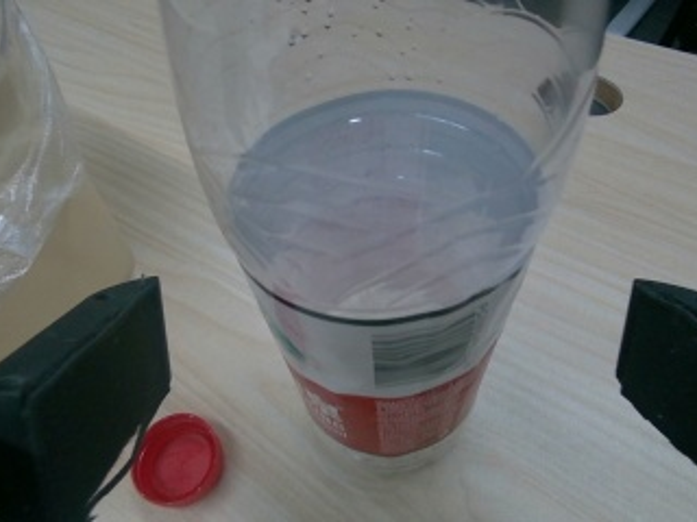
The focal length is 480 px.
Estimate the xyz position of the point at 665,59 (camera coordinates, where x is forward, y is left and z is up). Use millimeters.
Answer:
(336, -227, 144)

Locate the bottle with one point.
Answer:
[382,249]

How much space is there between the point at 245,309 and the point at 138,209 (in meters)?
0.097

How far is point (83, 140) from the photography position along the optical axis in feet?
1.016

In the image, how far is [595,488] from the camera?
0.577 ft

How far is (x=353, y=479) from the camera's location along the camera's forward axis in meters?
0.181

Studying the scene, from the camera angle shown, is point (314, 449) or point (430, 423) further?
point (314, 449)

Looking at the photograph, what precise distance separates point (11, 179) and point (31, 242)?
0.023m

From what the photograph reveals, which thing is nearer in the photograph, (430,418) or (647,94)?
(430,418)

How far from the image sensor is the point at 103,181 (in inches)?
11.20

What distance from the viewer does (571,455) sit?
0.183m

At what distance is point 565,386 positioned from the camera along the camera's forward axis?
19.9cm

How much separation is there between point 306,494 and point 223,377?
0.201 feet

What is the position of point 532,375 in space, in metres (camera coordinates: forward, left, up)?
(0.203, -0.079, -0.049)

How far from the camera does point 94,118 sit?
32.2 centimetres

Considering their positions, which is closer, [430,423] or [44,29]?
[430,423]

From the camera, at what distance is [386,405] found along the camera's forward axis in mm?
116

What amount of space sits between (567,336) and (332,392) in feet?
0.460
